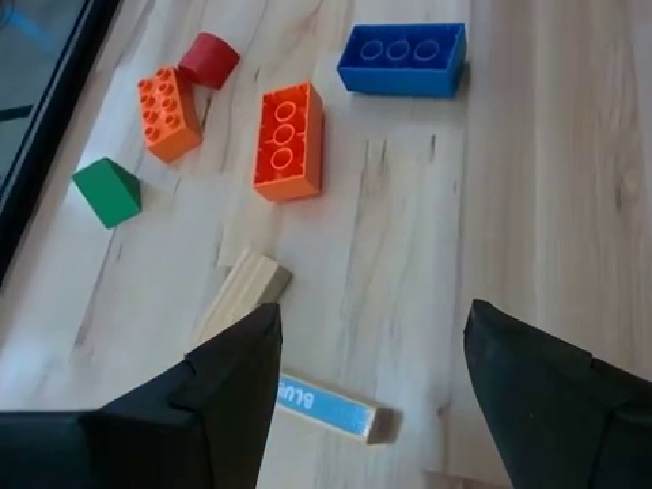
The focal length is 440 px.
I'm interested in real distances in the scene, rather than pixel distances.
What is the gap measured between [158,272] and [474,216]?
7.41 inches

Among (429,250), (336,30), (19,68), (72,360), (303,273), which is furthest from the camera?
(19,68)

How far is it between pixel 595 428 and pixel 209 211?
246 mm

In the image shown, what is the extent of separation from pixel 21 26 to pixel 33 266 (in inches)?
122.71

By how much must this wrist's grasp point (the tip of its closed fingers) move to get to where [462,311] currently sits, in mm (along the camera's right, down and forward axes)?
(50, 10, 87)

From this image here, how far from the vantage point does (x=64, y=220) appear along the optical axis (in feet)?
1.07

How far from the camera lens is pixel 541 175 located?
205 mm

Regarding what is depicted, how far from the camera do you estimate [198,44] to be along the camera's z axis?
1.015ft

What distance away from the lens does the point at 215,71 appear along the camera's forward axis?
0.31m

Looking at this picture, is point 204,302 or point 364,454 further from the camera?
point 204,302

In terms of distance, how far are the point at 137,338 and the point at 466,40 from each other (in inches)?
10.15

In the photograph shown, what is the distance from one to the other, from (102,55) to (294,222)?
0.28 m

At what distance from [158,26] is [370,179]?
26.4 centimetres

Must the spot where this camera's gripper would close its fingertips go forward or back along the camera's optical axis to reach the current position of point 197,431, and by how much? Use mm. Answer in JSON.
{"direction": "back", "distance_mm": 52}

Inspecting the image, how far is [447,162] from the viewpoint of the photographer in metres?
0.23

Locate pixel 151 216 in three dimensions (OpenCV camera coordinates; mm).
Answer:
(-116, -18, 293)

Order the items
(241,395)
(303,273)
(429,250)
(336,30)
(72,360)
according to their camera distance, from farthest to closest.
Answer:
1. (336,30)
2. (72,360)
3. (303,273)
4. (429,250)
5. (241,395)

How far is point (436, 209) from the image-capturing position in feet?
0.72

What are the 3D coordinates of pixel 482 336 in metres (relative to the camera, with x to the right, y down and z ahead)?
(0.033, 0.019, 0.092)

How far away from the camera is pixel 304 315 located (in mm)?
224

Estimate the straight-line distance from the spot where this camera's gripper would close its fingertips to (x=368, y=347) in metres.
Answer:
0.10

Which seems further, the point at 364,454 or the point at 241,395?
the point at 364,454

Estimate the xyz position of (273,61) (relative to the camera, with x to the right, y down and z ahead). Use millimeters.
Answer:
(-36, -126, 305)

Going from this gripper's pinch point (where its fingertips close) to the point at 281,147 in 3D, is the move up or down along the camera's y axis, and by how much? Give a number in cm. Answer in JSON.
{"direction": "up", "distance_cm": 7.4}

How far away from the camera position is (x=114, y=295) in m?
0.28

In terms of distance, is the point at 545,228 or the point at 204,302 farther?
the point at 204,302

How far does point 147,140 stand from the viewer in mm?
293
